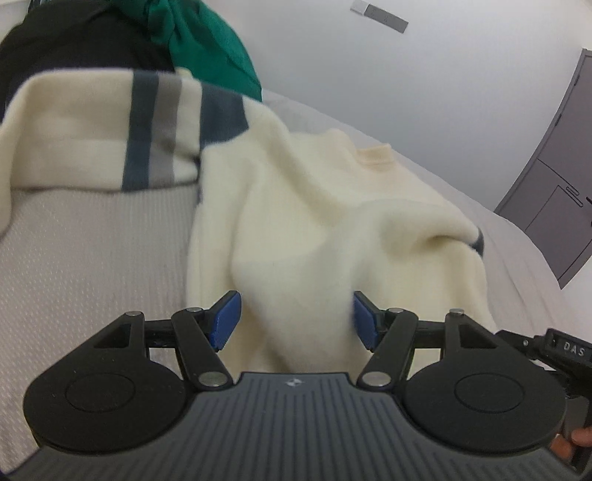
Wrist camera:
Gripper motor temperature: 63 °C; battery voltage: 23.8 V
1. How far off is the green garment located at x=207, y=48 from whoever took this picture? (Unit: cm) Tell me briefly.
Depth: 36.5 cm.
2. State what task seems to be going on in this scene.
A hand-held gripper seems to be handling clothes on a bed, perhaps to fold or sort them.
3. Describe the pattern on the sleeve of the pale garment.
The sleeve is cream with dark blue-grey bands across it.
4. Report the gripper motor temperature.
The gripper motor temperature is 63 °C.
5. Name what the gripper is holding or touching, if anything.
A cream-coloured piece of clothing
